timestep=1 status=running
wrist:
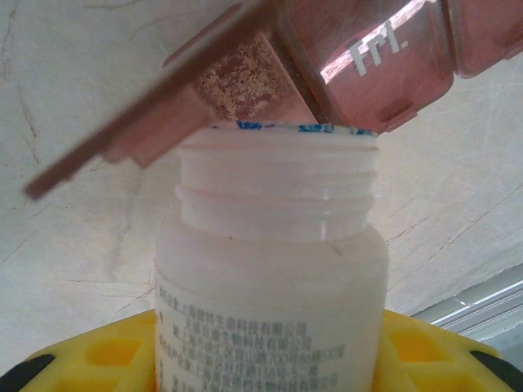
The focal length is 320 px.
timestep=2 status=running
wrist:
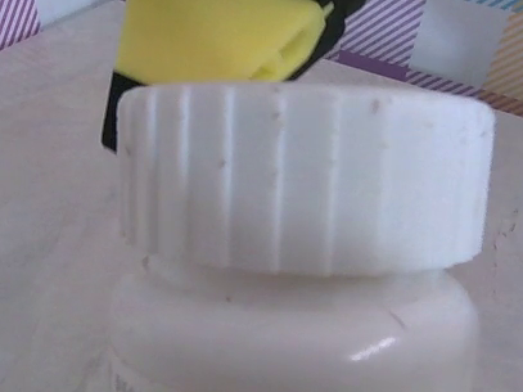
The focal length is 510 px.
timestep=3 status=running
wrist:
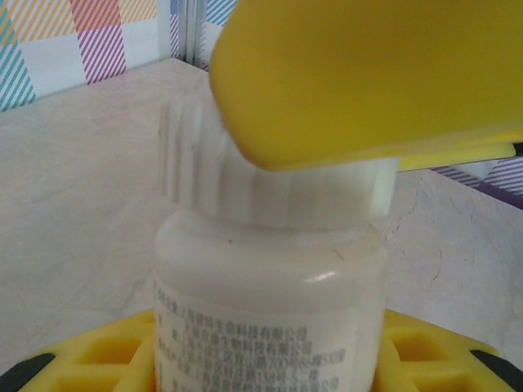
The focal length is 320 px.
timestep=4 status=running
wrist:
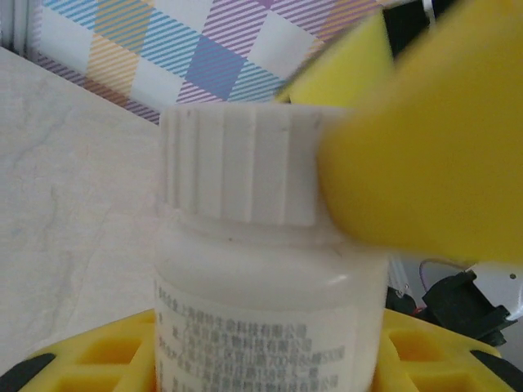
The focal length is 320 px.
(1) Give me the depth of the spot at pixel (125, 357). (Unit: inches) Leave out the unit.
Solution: 2.7
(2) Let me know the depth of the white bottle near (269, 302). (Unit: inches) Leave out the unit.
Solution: 1.9
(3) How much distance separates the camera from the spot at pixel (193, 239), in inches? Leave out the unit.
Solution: 2.1
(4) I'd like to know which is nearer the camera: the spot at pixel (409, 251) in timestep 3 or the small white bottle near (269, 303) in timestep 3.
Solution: small white bottle near (269, 303) in timestep 3
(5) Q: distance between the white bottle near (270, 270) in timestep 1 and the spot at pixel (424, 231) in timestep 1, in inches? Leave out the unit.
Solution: 4.7
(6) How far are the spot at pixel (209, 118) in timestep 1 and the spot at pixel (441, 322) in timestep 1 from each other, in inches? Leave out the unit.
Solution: 8.5
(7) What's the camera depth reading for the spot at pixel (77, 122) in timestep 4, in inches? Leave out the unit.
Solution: 19.3
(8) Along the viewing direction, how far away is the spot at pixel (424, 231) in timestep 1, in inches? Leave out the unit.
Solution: 5.8
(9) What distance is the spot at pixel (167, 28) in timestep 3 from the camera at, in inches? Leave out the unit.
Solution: 25.6
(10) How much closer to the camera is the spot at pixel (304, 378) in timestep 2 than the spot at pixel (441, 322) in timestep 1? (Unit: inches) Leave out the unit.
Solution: 6.7
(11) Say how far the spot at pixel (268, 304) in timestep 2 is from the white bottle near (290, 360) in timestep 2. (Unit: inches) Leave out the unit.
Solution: 0.2
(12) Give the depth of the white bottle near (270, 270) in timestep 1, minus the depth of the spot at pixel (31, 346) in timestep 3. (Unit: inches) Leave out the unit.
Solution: -7.3
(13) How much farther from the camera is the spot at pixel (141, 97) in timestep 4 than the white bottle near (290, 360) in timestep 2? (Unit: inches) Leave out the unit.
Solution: 23.0
